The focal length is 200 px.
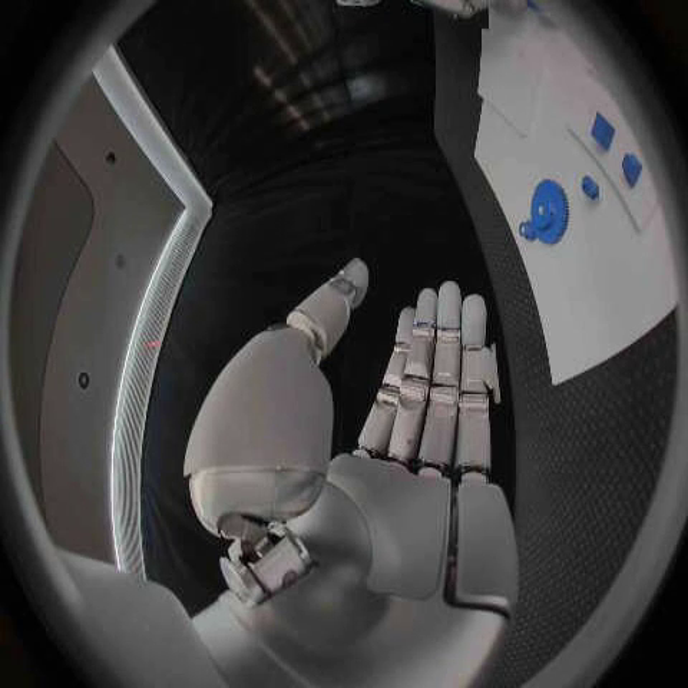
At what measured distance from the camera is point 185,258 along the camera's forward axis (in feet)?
3.313

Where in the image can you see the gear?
[546, 211]
